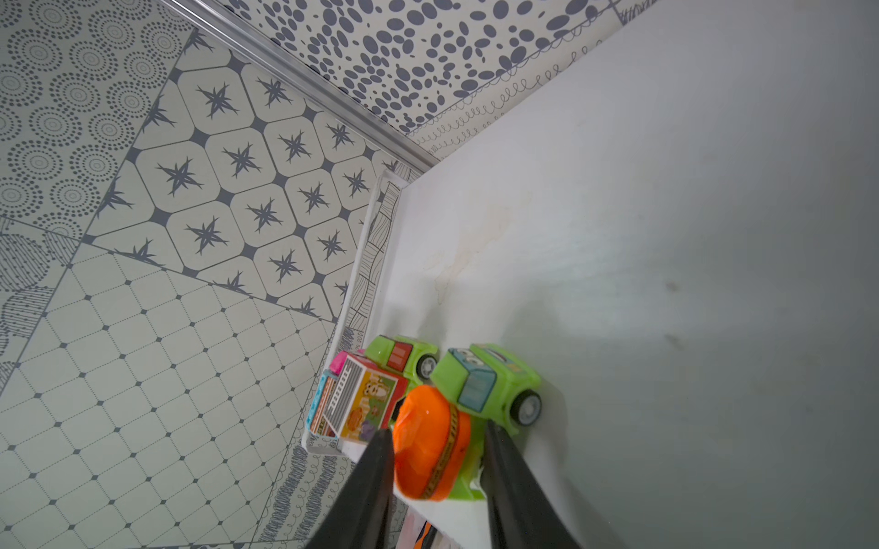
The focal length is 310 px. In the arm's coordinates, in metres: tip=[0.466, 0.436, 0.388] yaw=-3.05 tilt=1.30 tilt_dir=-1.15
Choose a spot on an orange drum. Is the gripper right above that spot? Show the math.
Orange drum: pixel (431, 429)
Where the gripper would land: (437, 443)
Offset right in the picture ≈ 0.001 m
Offset up in the picture ≈ 0.003 m
Picture right, in the arm's axes = (cos(yaw), sin(yaw)) = (cos(-3.05), sin(-3.05)) = (-0.996, -0.091)
Picture up, in the arm's axes = (-sin(yaw), cos(yaw)) = (0.091, -0.996)
Move = offset right × picture right + offset up × picture up = 0.001 × (-0.996, -0.091) + 0.003 × (0.091, -0.996) = (-0.001, -0.003) m
New position = tip + move = (0.466, 0.436) + (-0.001, -0.003) = (0.465, 0.433) m
Distance to move = √((-0.001)² + (-0.003)²) = 0.003 m
Lined up (within 0.02 m)? 0.003 < 0.02, so yes
